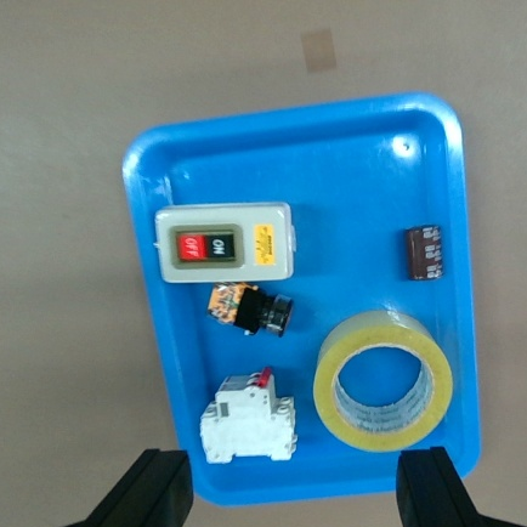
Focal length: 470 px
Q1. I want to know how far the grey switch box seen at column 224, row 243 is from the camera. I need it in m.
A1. 0.352 m

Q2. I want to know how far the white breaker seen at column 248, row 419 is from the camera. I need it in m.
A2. 0.403 m

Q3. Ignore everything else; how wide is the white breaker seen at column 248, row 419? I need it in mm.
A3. 82 mm

